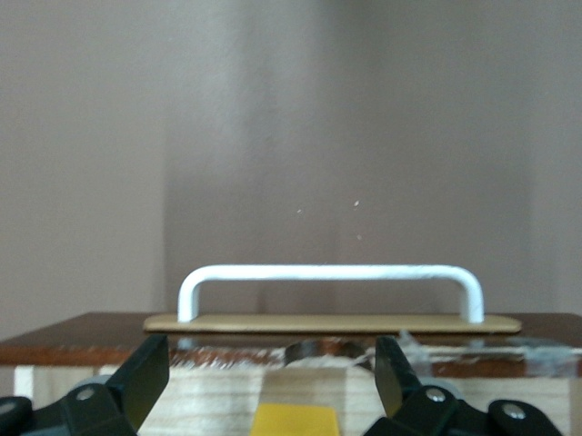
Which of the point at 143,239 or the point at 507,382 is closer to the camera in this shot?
the point at 507,382

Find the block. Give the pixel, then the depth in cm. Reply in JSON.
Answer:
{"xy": [296, 421], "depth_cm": 21.8}

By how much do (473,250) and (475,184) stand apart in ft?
0.205

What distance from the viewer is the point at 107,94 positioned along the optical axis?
0.346 m

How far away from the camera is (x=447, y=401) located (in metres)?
0.101

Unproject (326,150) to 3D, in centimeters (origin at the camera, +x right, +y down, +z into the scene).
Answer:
(3.2, -6.9, 33.9)

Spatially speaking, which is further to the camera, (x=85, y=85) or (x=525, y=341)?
(x=85, y=85)

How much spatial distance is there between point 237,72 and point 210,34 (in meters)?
0.046

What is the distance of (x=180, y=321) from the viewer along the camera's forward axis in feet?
0.637

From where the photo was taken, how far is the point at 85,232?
0.350m

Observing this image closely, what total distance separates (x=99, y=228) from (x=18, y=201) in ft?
0.287

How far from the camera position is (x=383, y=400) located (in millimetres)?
136

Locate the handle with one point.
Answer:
(329, 273)

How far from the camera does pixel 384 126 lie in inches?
13.24

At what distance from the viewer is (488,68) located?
330 mm

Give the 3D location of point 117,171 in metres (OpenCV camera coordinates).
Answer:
(-0.175, -0.050, 0.348)

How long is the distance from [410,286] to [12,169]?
412 mm

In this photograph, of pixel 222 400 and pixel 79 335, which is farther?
pixel 222 400

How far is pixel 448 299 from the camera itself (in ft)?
1.108
